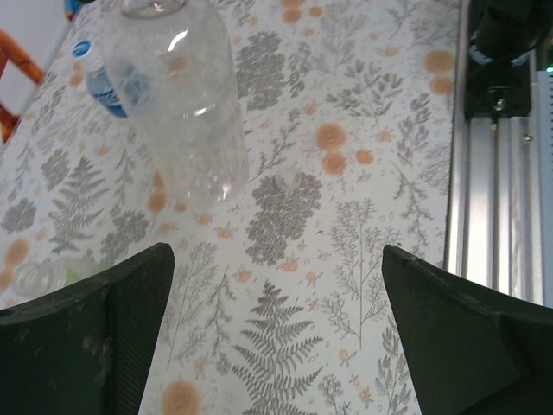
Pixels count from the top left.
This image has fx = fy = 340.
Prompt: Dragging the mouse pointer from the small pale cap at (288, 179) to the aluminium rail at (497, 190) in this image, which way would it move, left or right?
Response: Right.

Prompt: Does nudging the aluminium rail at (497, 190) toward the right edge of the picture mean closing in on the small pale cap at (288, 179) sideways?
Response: No.

